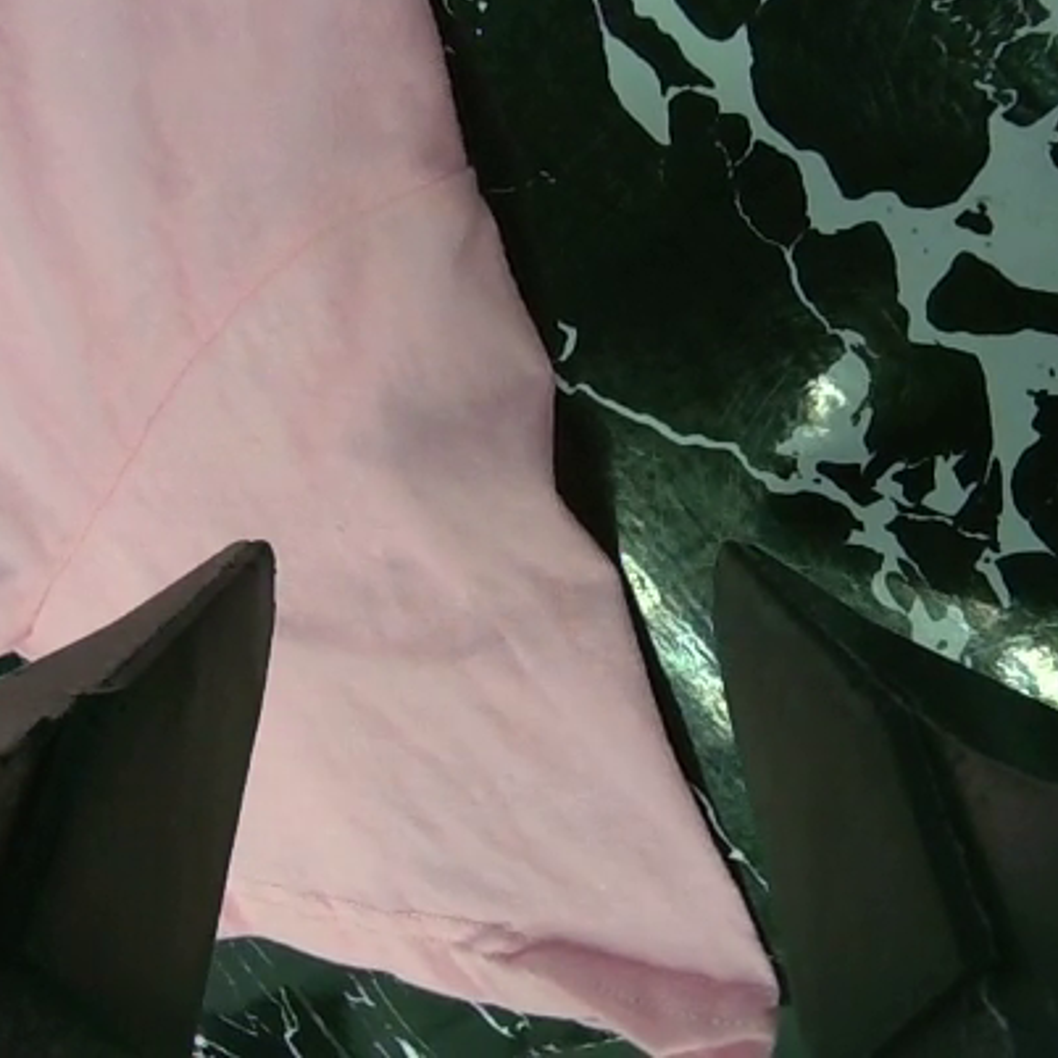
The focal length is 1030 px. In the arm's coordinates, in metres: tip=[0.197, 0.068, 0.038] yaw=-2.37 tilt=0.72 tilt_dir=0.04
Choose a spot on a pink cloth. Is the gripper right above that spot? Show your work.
Pink cloth: at (80, 261)
Where the gripper would land: (588, 494)
Offset right in the picture ~ -0.118 m
Offset up in the picture ~ 0.026 m
Picture right, in the arm's axes = (cos(yaw), sin(yaw)) = (cos(-2.37), sin(-2.37)) = (-0.717, -0.697)
Picture up, in the arm's axes = (-sin(yaw), cos(yaw)) = (0.697, -0.717)
Move = offset right * picture right + offset up * picture up = -0.118 * (-0.717, -0.697) + 0.026 * (0.697, -0.717) = (0.103, 0.064) m
Target = tip + move = (0.197, 0.068) + (0.103, 0.064) = (0.300, 0.132) m
Length of the move = sqrt(0.103**2 + 0.064**2) = 0.121 m
Lined up (within 0.02 m)? 0.121 >= 0.02, so no
